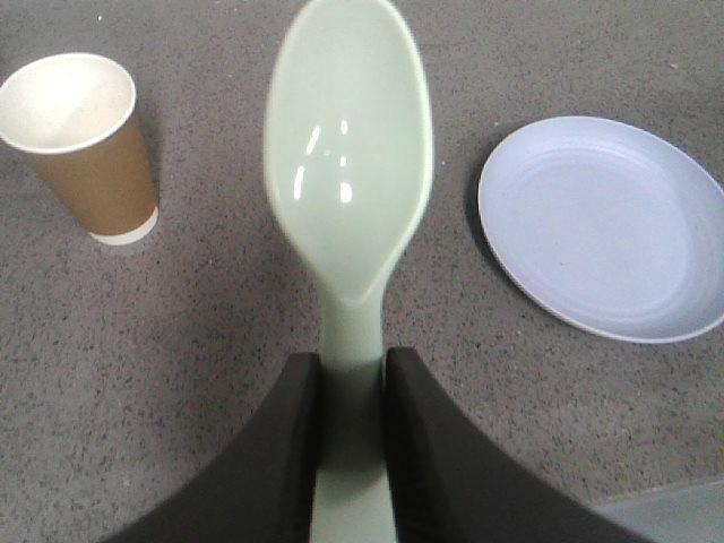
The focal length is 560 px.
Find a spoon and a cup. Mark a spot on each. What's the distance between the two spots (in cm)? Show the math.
Spoon: at (347, 130), depth ≈ 11.6 cm
Cup: at (69, 115), depth ≈ 41.3 cm
Difference in the image plane ≈ 21.8 cm
Depth difference = 41.3 - 11.6 = 29.7 cm
Straight-line distance = √(difference in the image plane² + depth difference²) = √(21.8² + 29.7²) = 36.8 cm
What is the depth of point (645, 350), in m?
0.437
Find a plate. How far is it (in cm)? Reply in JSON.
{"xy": [602, 217], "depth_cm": 49.1}
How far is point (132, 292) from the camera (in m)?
0.433
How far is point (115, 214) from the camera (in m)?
0.414
